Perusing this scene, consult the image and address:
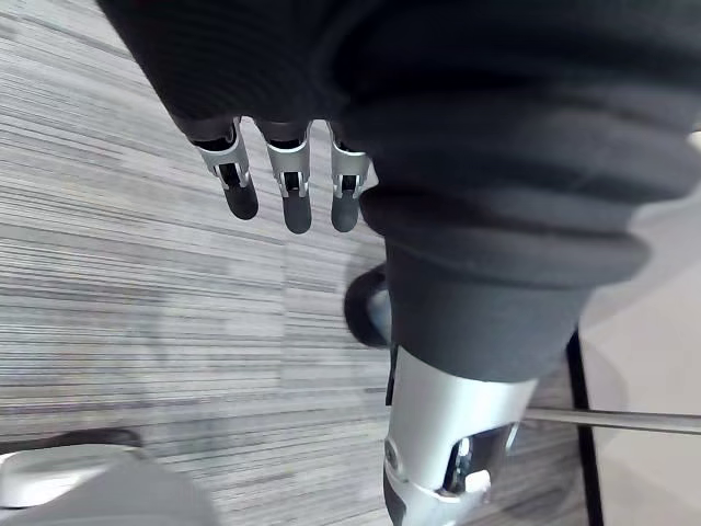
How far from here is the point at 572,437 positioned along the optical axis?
3.273 feet

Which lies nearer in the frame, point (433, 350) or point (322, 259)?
point (433, 350)

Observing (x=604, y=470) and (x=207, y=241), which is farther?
(x=604, y=470)

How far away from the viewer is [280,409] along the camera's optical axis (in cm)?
54.3

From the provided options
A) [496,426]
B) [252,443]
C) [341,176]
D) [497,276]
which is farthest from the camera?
[252,443]

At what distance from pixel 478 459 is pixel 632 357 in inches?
49.40

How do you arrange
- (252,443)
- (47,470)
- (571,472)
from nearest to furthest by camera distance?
1. (47,470)
2. (252,443)
3. (571,472)

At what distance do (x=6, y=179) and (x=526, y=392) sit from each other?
58.7 cm

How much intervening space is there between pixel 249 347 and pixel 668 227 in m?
1.225

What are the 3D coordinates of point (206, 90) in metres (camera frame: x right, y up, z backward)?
(-0.033, 0.040, -0.072)

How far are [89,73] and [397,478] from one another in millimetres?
630

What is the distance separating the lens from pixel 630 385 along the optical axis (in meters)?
1.020

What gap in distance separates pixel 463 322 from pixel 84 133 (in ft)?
1.909

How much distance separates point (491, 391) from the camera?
7.8 cm

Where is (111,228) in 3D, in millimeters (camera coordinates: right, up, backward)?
(-337, 62, -452)

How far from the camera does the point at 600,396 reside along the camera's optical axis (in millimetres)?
1077

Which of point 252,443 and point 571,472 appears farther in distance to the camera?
point 571,472

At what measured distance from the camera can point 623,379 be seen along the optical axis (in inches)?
40.71

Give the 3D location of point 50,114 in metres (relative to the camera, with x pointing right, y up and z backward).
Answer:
(-0.403, 0.208, -0.430)

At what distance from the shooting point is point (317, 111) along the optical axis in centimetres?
7.5

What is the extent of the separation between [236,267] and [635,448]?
124.6 cm

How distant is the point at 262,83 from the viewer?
0.068m

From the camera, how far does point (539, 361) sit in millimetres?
77
